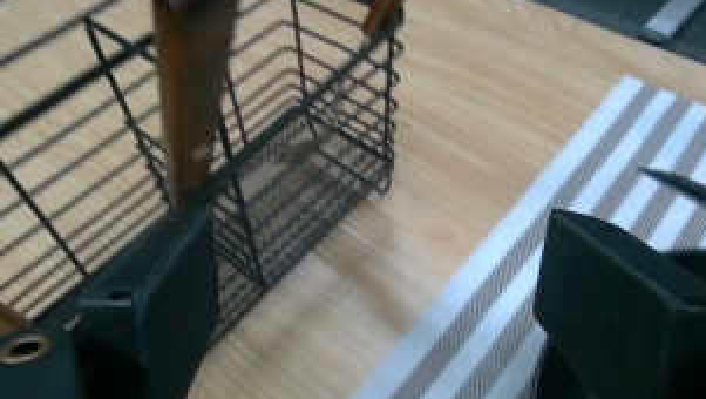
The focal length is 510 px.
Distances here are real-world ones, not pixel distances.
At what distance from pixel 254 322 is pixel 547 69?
28.8cm

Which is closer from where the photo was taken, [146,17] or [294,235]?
[294,235]

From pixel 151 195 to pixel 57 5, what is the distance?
0.28 meters

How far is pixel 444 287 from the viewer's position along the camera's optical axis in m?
0.28

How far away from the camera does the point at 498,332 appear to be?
26.5 centimetres

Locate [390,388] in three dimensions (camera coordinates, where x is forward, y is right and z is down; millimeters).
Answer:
(248, 18, 93)

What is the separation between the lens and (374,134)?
35.8cm

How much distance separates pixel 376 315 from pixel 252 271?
2.85 inches

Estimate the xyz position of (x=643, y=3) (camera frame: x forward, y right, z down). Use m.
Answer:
(1.508, 0.827, -0.557)

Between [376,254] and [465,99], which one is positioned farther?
[465,99]

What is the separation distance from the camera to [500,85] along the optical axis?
0.39 meters

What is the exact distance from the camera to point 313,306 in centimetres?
27.6

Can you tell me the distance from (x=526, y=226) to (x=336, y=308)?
0.12 m

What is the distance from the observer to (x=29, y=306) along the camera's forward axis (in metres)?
0.28

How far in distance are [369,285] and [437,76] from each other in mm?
188

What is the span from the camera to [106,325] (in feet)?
0.21

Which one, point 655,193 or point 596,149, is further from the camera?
point 596,149

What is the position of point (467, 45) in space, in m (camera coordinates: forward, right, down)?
(0.417, 0.091, -0.123)

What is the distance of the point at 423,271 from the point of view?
289 mm

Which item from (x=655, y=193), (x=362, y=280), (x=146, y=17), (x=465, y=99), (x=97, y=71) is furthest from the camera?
(x=146, y=17)

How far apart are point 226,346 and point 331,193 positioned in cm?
11.5

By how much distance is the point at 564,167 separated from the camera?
13.19 inches

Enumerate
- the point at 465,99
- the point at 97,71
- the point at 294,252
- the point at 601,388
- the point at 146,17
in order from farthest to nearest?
the point at 146,17 → the point at 465,99 → the point at 294,252 → the point at 97,71 → the point at 601,388
